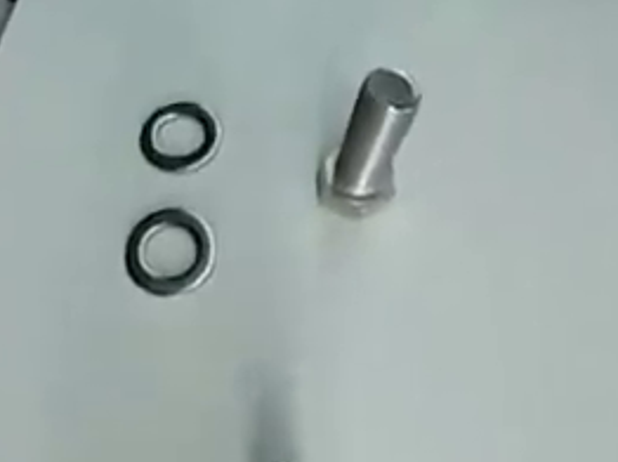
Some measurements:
Query: Distance of the metal threaded stud seen at column 369, row 142 from the lens?
Result: 16.9 cm or so.
Query: the depth at the white table seen at column 614, row 309?
Result: About 20.8 cm from the camera.
Query: Let me know how far beyond the point at column 50, row 347 the point at column 600, row 210 sits along the viewing direction.
Result: Around 5.6 cm deeper.
Query: which one is more distant the point at column 520, row 76 or the point at column 100, row 291
Result: The point at column 520, row 76, it's more distant.
